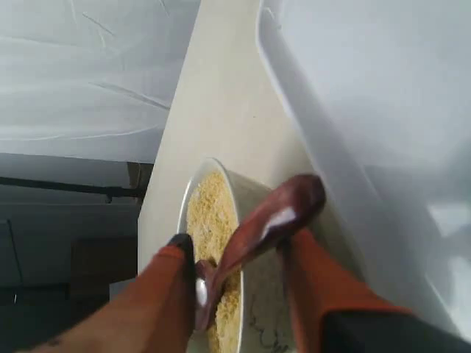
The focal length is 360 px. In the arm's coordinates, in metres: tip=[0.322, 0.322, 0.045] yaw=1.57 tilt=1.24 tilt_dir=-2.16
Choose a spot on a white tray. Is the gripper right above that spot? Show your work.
White tray: at (370, 75)
Going straight down, the gripper lands at: (385, 261)
Error right in the picture: about -0.004 m
Error up in the picture: about 0.082 m
Picture right, in the arm's axes = (cos(yaw), sin(yaw)) = (cos(1.57), sin(1.57)) = (0.001, 1.000)
Picture up, in the arm's axes = (-sin(yaw), cos(yaw)) = (-1.000, 0.001)
Move = error right * picture right + error up * picture up = -0.004 * (0.001, 1.000) + 0.082 * (-1.000, 0.001) = (-0.082, -0.004) m
Goal = tip + move = (0.322, 0.322) + (-0.082, -0.004) = (0.240, 0.318) m
Length of the move = sqrt((-0.082)^2 + (-0.004)^2) = 0.082 m
Lined up (within 0.02 m)? 0.082 >= 0.02, so no
